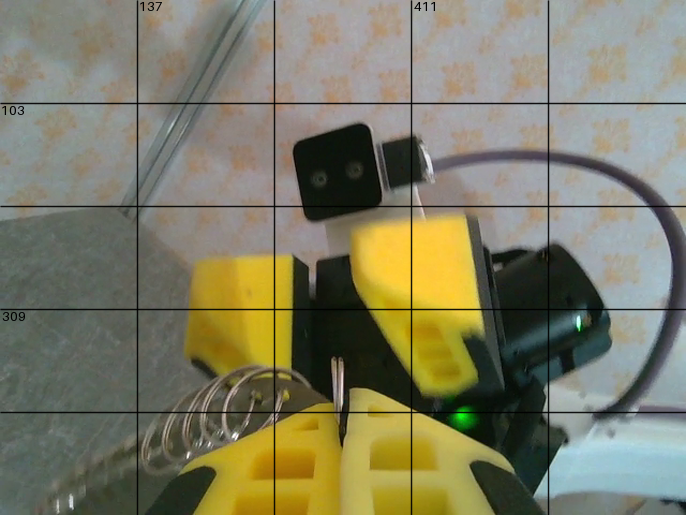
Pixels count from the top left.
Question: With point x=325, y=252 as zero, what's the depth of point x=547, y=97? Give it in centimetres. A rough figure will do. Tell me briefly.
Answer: -14 cm.

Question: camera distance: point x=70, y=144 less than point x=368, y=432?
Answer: Nope.

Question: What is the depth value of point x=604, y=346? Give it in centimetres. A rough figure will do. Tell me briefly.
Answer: Looks like 23 cm.

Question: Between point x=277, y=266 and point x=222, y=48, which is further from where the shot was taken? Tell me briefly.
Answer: Farther: point x=222, y=48

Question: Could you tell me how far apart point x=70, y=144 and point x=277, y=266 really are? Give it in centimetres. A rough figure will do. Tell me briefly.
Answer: Around 58 cm.

